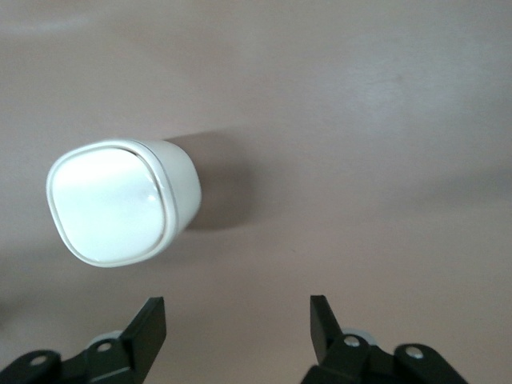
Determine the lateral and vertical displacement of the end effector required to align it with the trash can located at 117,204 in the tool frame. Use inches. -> left: 5.3, up: 0.8
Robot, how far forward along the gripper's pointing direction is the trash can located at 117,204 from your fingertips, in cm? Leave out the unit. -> 16.0
